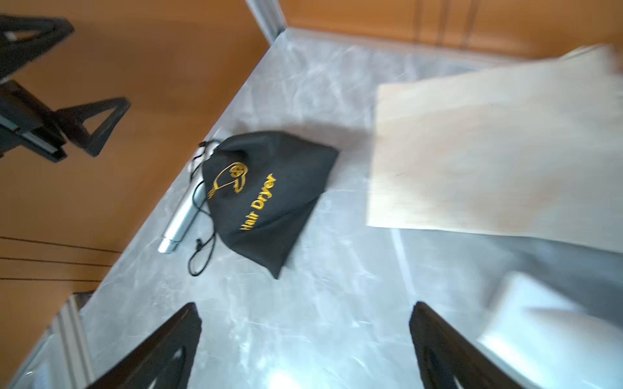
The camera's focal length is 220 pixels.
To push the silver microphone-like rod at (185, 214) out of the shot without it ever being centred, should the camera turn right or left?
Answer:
Right
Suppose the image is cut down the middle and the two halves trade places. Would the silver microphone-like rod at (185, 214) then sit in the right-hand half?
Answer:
Yes
